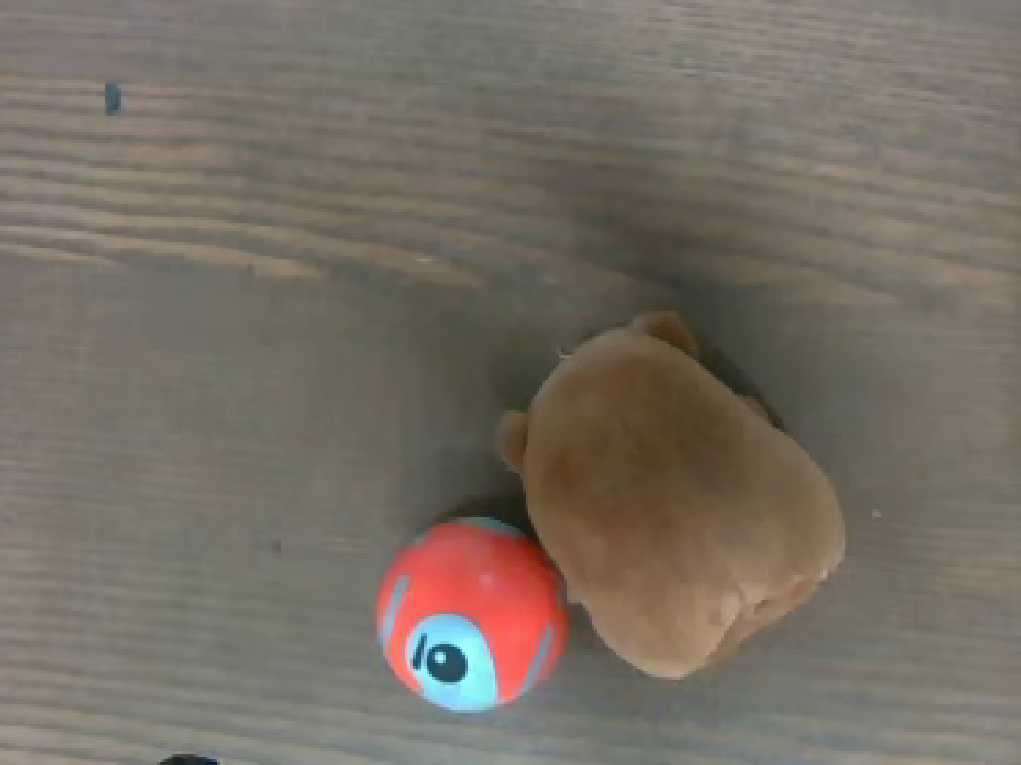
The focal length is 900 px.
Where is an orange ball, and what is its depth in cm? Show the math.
Location: (471, 601)
Edges: (393, 671), (546, 562)
Size in pixels = sqrt((546 - 393)^2 + (671 - 562)^2) = 188 px
Physical size: about 5.4 cm
Depth = focal length * physical size / size in pixels = 900 * 5.4 / 188 = 25.9 cm
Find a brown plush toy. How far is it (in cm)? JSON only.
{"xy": [683, 513], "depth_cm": 23.6}
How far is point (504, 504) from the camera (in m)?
0.32
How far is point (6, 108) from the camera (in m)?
0.35
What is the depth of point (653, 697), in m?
0.31
